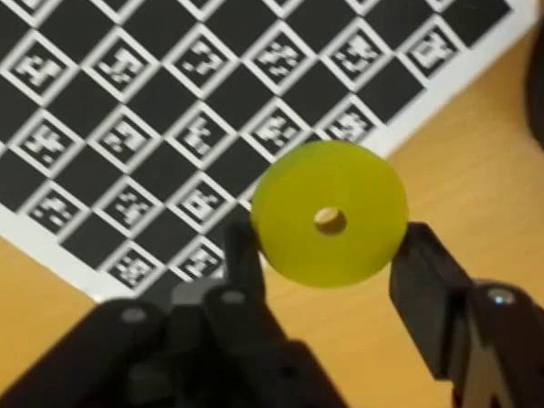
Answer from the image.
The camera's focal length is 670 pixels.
Should a centred tool travel away from or towards the left side of the frame to grab the checkered board near (83, 17)?
Answer: towards
With x growing to the right, is centre_x minus the checkered board near (83, 17)'s x greater than zero?
Answer: yes
